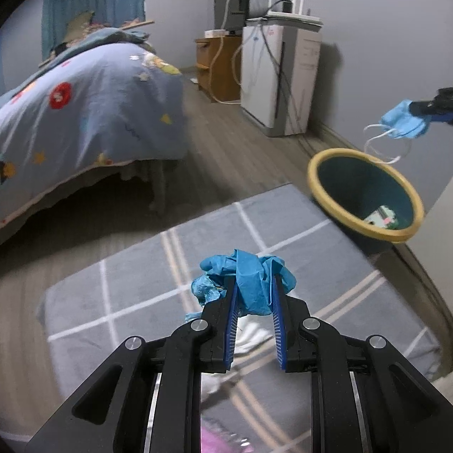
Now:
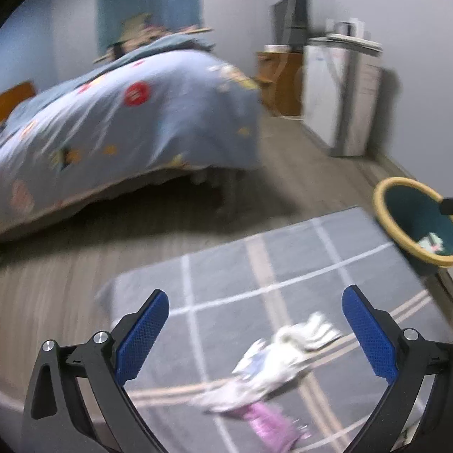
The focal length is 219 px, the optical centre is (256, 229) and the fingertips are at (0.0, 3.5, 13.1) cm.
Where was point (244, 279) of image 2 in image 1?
[161, 278]
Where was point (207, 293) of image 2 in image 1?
[125, 298]
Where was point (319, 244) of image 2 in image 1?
[244, 229]
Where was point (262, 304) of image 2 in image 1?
[180, 305]
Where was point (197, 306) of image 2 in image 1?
[116, 314]
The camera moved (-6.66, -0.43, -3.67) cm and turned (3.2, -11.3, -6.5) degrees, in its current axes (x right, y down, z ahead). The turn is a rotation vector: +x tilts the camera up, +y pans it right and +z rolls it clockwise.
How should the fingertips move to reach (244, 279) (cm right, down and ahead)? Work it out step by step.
In image 1: (161, 278)
Lens distortion: too large to triangulate
Depth ~ 33.5 cm
Right of the camera ~ -1.9 cm
Down from the camera ~ 7.8 cm
Offset = (right, down, depth) - fingertips = (-1.9, 7.8, 33.5) - (0.0, 3.5, 13.1) = (-1.9, 4.3, 20.4) cm
Between the fingers? no
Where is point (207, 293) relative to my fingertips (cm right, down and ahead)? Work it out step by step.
In image 1: (125, 298)
Lens distortion: too large to triangulate
Depth ~ 31.8 cm
Right of the camera ~ -7.6 cm
Down from the camera ~ 9.8 cm
Offset = (right, down, depth) - fingertips = (-7.6, 9.8, 31.8) - (0.0, 3.5, 13.1) = (-7.6, 6.3, 18.7) cm
Between the fingers? no
